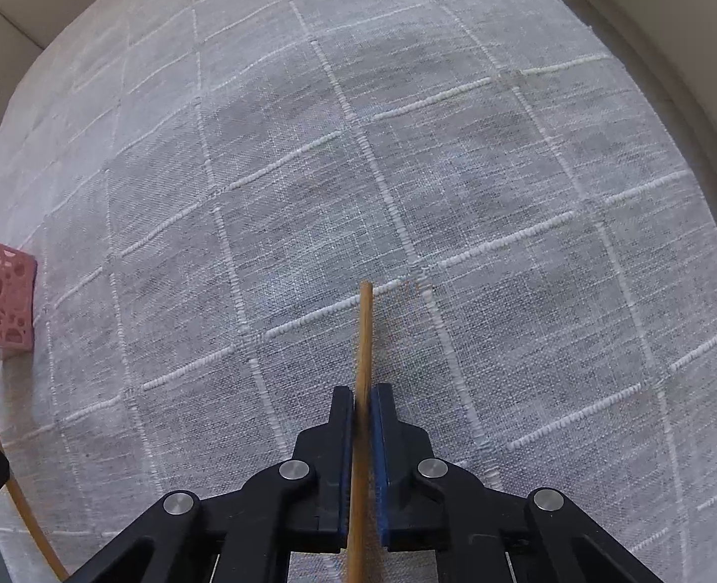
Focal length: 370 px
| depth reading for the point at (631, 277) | 112 mm. |
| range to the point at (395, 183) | 140 mm. |
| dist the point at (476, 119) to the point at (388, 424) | 123 mm. |
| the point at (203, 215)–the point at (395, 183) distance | 86 mm. |
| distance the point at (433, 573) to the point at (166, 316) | 154 mm. |
